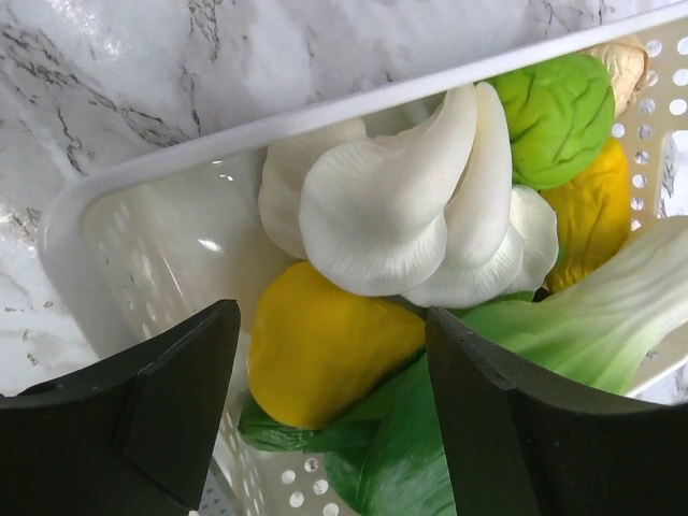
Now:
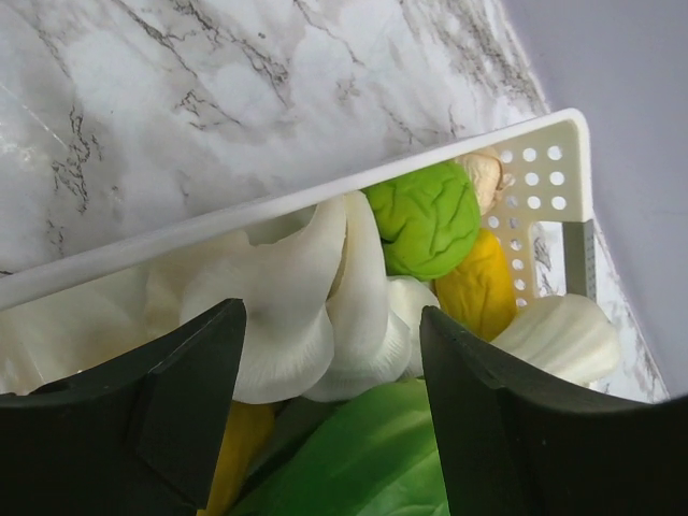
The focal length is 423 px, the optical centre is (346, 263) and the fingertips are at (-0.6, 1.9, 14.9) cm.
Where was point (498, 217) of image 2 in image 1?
[625, 124]
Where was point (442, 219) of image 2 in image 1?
[578, 123]
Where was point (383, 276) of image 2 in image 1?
[508, 181]
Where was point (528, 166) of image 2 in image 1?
[681, 60]
